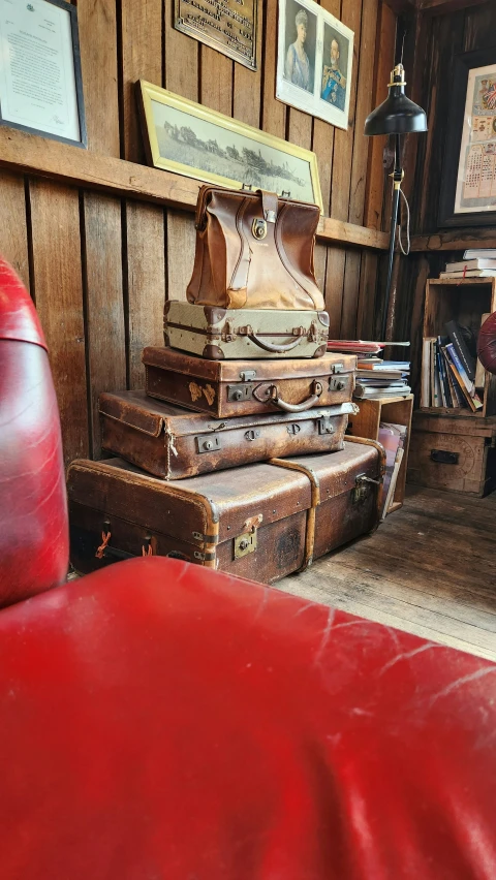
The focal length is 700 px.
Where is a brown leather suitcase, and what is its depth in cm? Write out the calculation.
Pixel: (211, 437)
Edge pixels: (101, 435), (343, 435)
Size in pixels = 343 − 101 = 242 px
True size ≈ 63.4 cm
Depth = focal length × true size / size in pixels = 700 × 63.4 / 242 = 183.4 cm
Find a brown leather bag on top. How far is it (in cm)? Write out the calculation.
Pixel: (254, 251)
Edge pixels: (196, 219), (322, 296)
Size in pixels = √((322 − 196)² + (296 − 219)²) = 148 px
True size ≈ 40.3 cm
Depth = focal length × true size / size in pixels = 700 × 40.3 / 148 = 190.6 cm
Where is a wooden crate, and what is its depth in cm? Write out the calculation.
Pixel: (372, 430)
Edge pixels: (377, 398), (401, 505)
Size in pixels = √((401 − 377)² + (505 − 398)²) = 110 px
True size ≈ 38.9 cm
Depth = focal length × true size / size in pixels = 700 × 38.9 / 110 = 247.5 cm
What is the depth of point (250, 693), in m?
0.828
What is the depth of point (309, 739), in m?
0.781
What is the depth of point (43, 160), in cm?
172.5
